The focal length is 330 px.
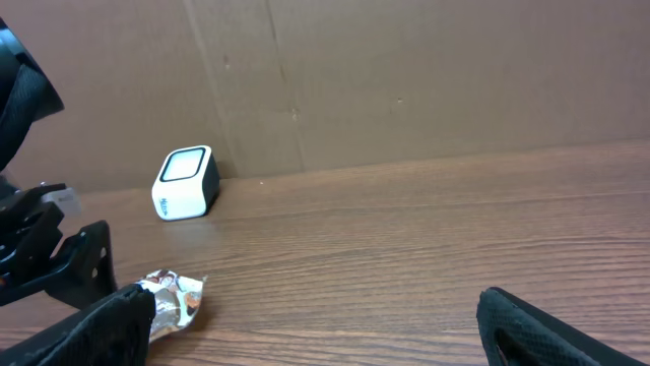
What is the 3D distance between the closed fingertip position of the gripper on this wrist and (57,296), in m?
0.205

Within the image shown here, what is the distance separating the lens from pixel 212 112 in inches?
25.07

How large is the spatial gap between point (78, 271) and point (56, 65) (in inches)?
25.73

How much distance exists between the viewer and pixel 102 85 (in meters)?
0.656

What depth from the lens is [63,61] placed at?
0.648 m

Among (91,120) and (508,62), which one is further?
(91,120)

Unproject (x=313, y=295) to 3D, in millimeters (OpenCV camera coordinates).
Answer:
(-9, 120, 349)

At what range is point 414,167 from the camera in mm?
583

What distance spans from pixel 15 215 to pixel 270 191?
1.267 feet

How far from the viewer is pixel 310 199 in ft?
1.780

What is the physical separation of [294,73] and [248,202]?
0.239 meters

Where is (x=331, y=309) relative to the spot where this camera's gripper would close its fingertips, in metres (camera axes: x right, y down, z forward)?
(0.010, 0.092, 0.232)

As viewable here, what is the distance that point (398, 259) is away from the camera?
0.374m

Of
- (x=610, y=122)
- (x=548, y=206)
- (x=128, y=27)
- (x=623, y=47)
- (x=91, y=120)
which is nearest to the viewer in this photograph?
(x=548, y=206)

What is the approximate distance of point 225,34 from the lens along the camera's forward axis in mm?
564

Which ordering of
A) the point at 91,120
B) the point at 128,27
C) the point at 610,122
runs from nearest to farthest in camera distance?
1. the point at 610,122
2. the point at 128,27
3. the point at 91,120

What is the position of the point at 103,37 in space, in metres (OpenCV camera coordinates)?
(-0.408, -0.269, 0.608)

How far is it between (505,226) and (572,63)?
0.298 meters

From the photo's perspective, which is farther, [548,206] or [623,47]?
[623,47]

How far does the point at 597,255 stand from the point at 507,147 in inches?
10.98

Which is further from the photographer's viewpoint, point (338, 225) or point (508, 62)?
point (508, 62)

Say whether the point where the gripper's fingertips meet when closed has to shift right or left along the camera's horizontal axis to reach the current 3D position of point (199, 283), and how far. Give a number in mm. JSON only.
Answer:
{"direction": "left", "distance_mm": 116}

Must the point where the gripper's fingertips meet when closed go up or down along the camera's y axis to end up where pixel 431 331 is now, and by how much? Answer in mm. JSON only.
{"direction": "down", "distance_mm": 95}

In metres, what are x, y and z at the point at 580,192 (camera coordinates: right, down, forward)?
(0.338, 0.014, 0.426)

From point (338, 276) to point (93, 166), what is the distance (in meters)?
0.685

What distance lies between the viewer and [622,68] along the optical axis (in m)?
0.485

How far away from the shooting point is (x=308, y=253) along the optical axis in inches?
16.37
